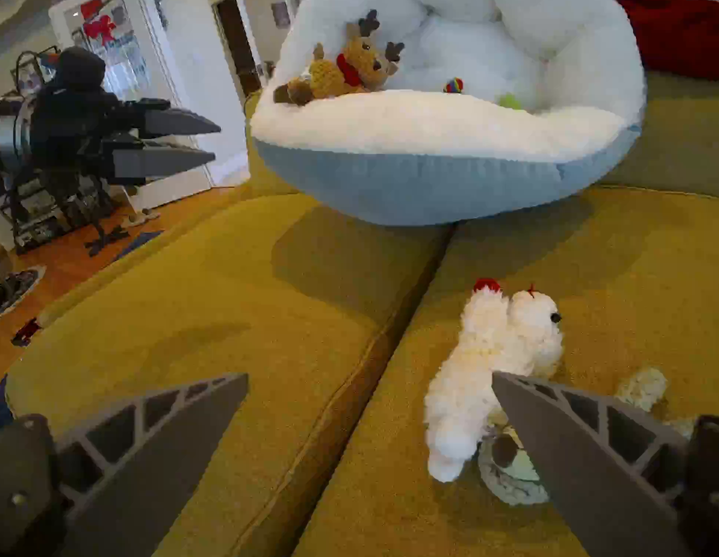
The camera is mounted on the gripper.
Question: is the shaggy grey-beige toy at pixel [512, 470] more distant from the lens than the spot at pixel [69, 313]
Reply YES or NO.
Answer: NO

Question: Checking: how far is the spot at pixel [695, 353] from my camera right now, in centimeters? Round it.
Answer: ~25 centimeters

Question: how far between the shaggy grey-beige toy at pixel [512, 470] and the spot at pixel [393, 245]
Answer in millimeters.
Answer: ~361 millimeters

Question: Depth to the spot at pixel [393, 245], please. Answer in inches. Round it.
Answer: ~20 inches

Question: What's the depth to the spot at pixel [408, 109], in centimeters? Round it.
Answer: ~37 centimeters

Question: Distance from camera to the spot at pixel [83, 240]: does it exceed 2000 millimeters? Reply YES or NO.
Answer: YES

